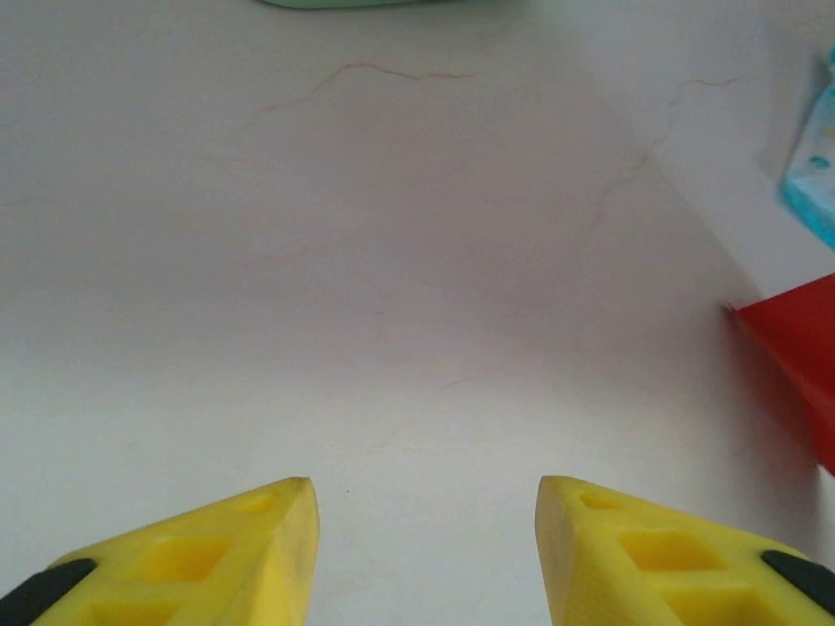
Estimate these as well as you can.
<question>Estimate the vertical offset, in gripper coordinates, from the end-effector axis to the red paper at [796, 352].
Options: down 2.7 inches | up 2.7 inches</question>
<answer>down 2.7 inches</answer>
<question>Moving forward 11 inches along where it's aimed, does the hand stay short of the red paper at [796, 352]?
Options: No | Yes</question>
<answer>No</answer>
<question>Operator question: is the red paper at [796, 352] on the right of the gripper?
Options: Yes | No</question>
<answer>Yes</answer>
